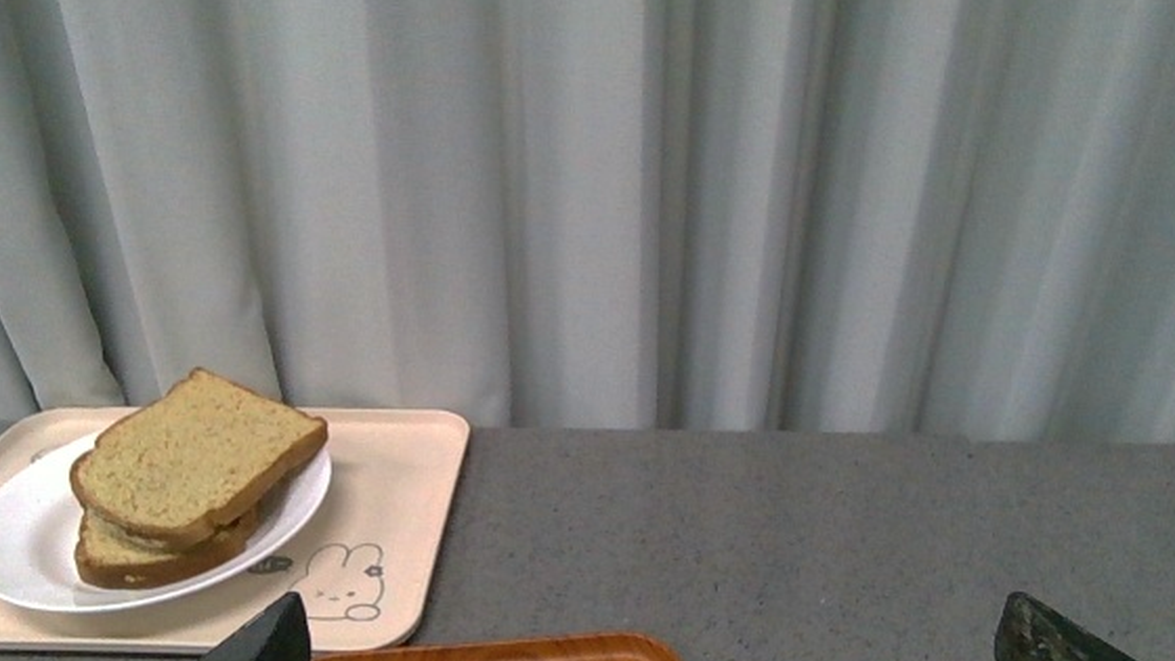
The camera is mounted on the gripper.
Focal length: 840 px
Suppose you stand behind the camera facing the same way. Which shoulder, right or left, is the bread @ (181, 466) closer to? Left.
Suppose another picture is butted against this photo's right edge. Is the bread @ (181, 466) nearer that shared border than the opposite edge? No.
